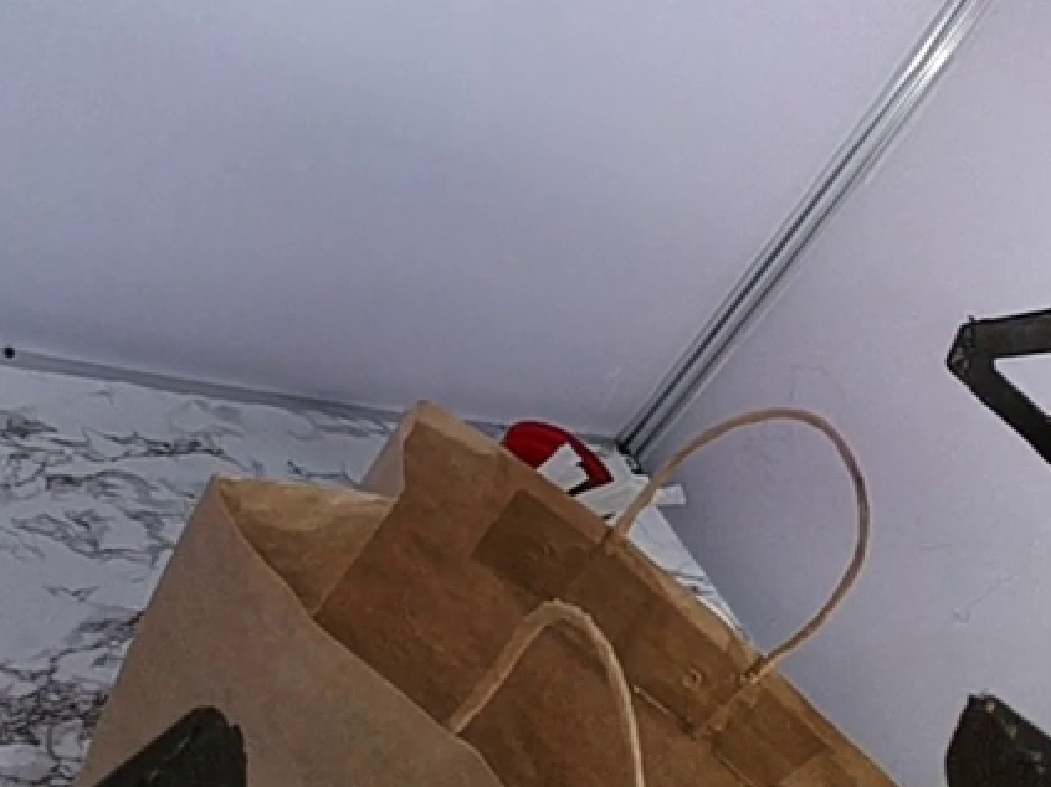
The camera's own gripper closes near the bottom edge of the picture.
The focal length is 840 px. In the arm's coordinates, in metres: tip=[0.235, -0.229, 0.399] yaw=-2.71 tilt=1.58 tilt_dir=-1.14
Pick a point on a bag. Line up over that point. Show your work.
Bag: at (349, 619)
Spot straight below the gripper: below the picture
Offset right in the picture ~ 0.003 m
Offset up in the picture ~ 0.178 m
Picture right, in the arm's axes = (cos(yaw), sin(yaw)) = (cos(-2.71), sin(-2.71)) = (-0.908, -0.418)
Picture up, in the arm's axes = (-sin(yaw), cos(yaw)) = (0.418, -0.908)
Move = offset right * picture right + offset up * picture up = 0.003 * (-0.908, -0.418) + 0.178 * (0.418, -0.908) = (0.072, -0.163) m
Goal = tip + move = (0.235, -0.229) + (0.072, -0.163) = (0.307, -0.392) m
Length of the move = sqrt(0.072**2 + (-0.163)**2) = 0.178 m
Already lined up (within 0.02 m)? 0.178 >= 0.02, so no
